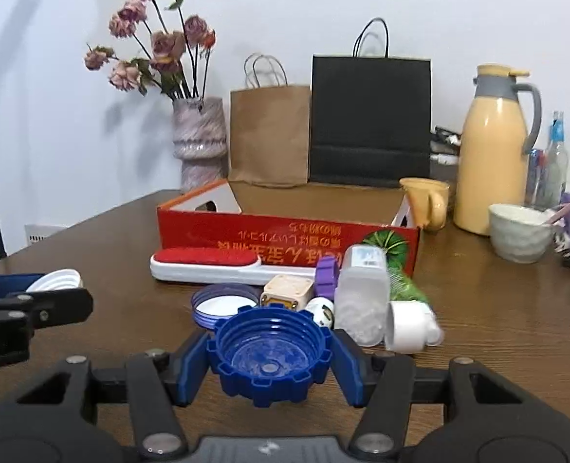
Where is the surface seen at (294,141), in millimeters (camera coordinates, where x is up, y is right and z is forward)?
(203, 21, 797)

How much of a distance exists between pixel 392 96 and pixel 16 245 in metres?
1.570

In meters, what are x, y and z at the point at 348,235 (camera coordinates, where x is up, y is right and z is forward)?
(-0.004, 0.070, 0.396)

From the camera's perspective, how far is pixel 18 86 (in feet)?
3.437

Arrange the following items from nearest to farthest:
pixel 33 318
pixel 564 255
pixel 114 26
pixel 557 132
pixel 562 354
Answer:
pixel 33 318
pixel 562 354
pixel 564 255
pixel 557 132
pixel 114 26

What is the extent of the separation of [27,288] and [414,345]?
0.272m

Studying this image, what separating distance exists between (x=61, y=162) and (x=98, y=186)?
20.4cm

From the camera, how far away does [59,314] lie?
14.5cm

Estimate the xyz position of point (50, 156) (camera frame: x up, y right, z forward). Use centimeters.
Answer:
(28.5, -84.1, 109.3)

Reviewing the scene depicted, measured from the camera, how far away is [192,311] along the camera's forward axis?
1.129ft

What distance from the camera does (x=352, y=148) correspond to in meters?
0.733

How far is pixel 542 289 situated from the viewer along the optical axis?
38.0 centimetres

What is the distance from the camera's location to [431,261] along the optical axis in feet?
1.553

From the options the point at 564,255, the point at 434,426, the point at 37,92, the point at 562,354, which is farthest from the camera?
the point at 37,92

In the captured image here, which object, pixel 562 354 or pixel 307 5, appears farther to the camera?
pixel 307 5

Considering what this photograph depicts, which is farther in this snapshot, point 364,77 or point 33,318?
point 364,77

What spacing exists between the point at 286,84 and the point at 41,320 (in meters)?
0.762

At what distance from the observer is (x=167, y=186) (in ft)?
3.293

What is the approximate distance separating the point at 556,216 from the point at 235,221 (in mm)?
442

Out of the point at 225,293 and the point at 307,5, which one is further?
the point at 307,5

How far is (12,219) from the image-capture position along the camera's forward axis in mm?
1249

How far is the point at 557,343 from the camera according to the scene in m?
0.270

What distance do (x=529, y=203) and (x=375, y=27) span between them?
0.525 metres
